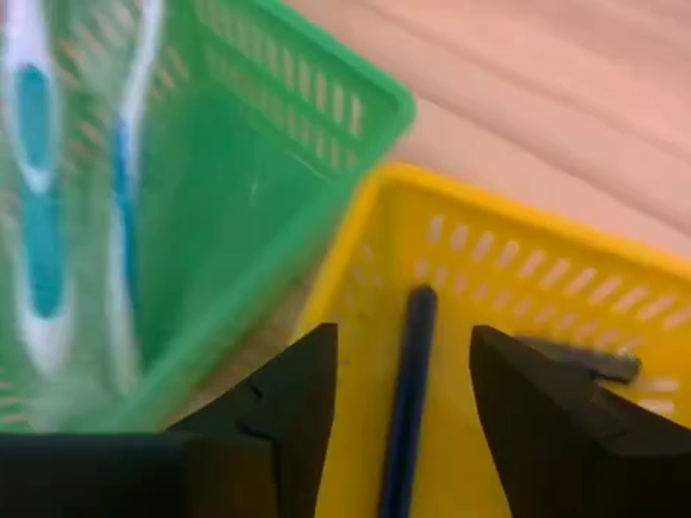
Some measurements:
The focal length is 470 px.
Operator: Which lies at the greater depth: the slim dark stick near (409, 389) or the surface at (531, 428)?
A) the surface at (531, 428)
B) the slim dark stick near (409, 389)
Robot: B
Operator: Compared with the surface at (336, 343), is the surface at (331, 143) closer to the camera?
A) No
B) Yes
Robot: A
Operator: Please identify which of the surface at (39, 354) and the surface at (390, 28) is nearest the camera.
A) the surface at (39, 354)
B) the surface at (390, 28)
Robot: A
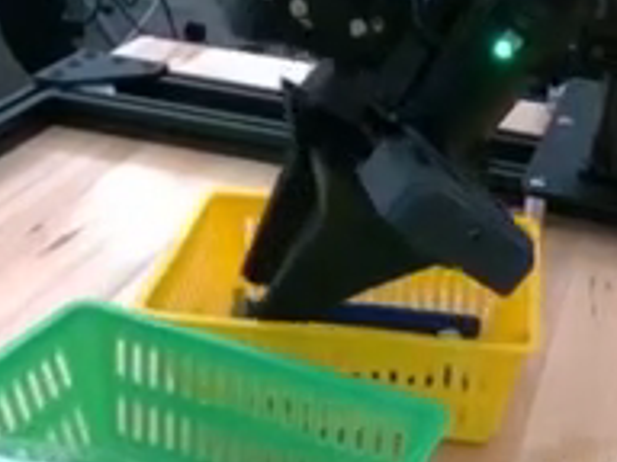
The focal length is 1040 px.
Operator: Which lies at the greater depth: the surface at (583, 437) or the surface at (56, 283)?
A) the surface at (583, 437)
B) the surface at (56, 283)
Robot: B
Operator: Compared with the surface at (194, 174), is the surface at (78, 415) closer to the camera?
A) No
B) Yes
Robot: B
Operator: Please identify which of the surface at (27, 322) and the surface at (69, 206) is nearest the camera.
A) the surface at (27, 322)
B) the surface at (69, 206)
Robot: A
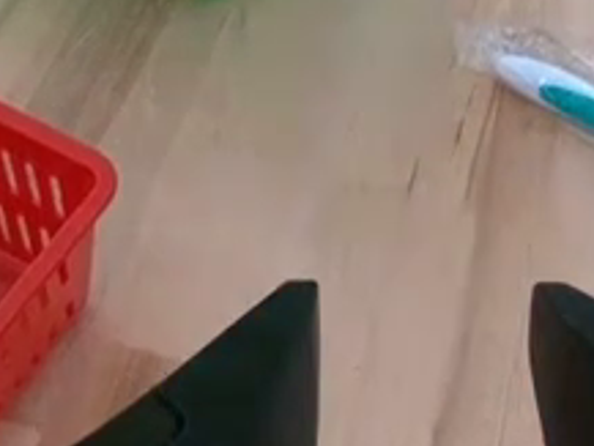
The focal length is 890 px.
Operator: Which lies at the greater depth: the surface at (340, 214) or the surface at (562, 444)?
A) the surface at (562, 444)
B) the surface at (340, 214)
Robot: B
Operator: Compared with the surface at (124, 138), is the surface at (299, 433) closer to the camera?
A) No
B) Yes
Robot: B
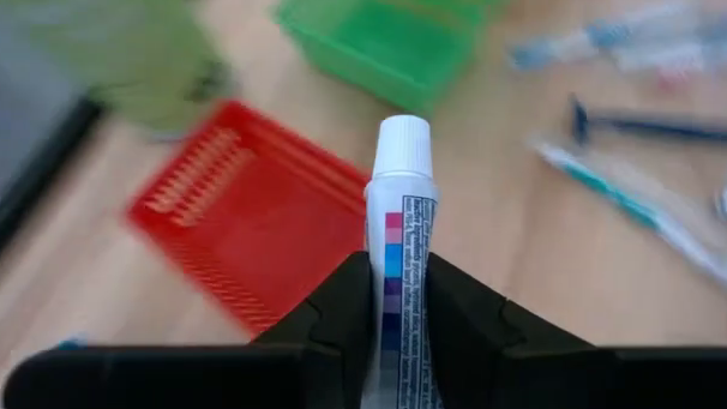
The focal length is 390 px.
Operator: Which lies at the greater depth: the white tube near (401, 214) or the surface at (26, 148)?
A) the white tube near (401, 214)
B) the surface at (26, 148)
Robot: B
Operator: Compared with the surface at (160, 46), is the surface at (62, 203) closer to the camera?
A) No
B) Yes
Robot: A
